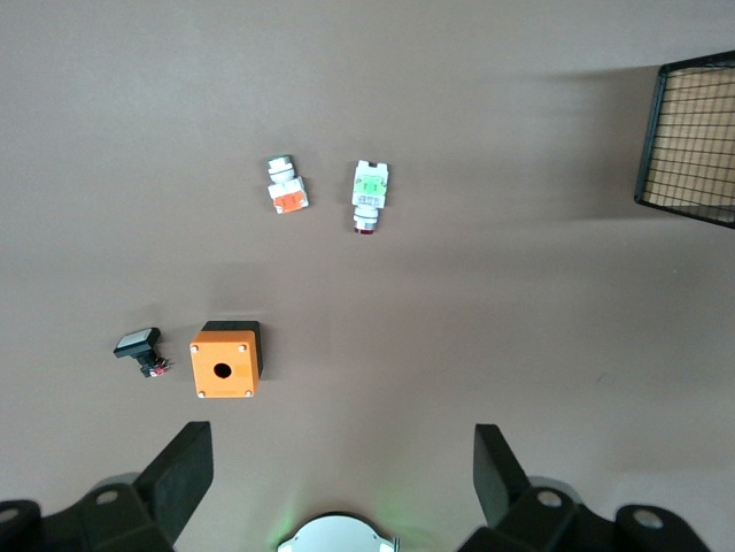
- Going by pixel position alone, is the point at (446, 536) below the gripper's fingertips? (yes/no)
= Yes
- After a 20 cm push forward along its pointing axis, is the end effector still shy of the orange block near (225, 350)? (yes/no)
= Yes
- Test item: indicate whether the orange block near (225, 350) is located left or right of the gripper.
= left
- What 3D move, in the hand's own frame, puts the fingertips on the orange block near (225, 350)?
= Left by 16.5 cm, down by 5.3 cm, forward by 36.5 cm
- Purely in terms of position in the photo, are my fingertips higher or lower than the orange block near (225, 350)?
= Lower
